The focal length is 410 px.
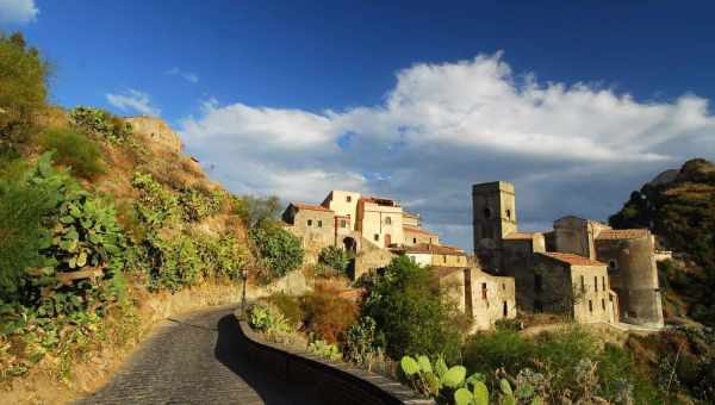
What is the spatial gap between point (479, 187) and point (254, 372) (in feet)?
158

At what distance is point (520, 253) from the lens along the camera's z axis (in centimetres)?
4612

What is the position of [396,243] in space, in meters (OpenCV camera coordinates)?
(5.17, 5.49, 55.28)

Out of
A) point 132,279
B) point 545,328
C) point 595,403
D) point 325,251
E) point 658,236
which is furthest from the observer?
point 658,236

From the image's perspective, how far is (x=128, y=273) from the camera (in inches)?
757

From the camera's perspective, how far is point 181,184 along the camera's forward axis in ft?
104

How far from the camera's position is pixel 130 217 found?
69.9 feet

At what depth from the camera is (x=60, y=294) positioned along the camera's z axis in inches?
343

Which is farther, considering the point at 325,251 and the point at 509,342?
the point at 325,251

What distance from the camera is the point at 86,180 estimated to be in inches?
880

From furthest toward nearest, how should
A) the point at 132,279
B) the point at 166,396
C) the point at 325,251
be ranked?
the point at 325,251
the point at 132,279
the point at 166,396

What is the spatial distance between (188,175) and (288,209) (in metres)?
15.2

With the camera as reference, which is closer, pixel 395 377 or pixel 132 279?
pixel 395 377

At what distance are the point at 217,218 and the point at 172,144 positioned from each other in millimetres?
16851

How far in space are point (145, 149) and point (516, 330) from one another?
3571 cm

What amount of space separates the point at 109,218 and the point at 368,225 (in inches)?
1800

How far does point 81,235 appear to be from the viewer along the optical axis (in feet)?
30.1

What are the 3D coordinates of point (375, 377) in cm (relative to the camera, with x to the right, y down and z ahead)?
(29, 276, 654)

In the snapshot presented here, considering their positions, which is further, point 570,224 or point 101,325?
point 570,224

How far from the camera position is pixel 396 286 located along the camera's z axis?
31.8 meters

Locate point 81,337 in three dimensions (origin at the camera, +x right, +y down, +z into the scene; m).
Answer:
(-6.42, 3.15, 9.62)

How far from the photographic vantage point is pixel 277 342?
40.7 feet

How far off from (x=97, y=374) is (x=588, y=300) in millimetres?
42669
